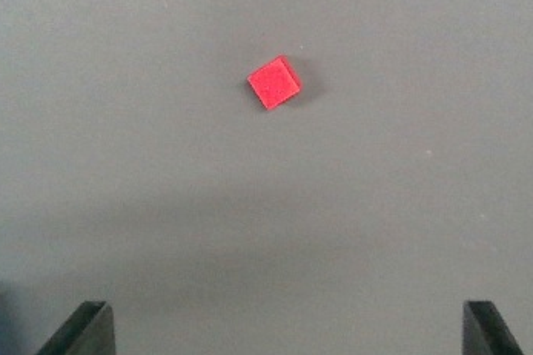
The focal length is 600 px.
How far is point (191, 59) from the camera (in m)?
0.58
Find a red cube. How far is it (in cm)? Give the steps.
Pixel: (275, 82)
Opposite edges: (255, 96), (294, 70)
Size in pixels = sqrt((294 - 255)^2 + (96 - 70)^2) = 47 px
Real size: about 4.6 cm
Distance from the camera = focal length * real size / size in pixels = 600 * 4.6 / 47 = 58.7 cm
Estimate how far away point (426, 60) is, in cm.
57.2
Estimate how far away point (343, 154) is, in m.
0.59
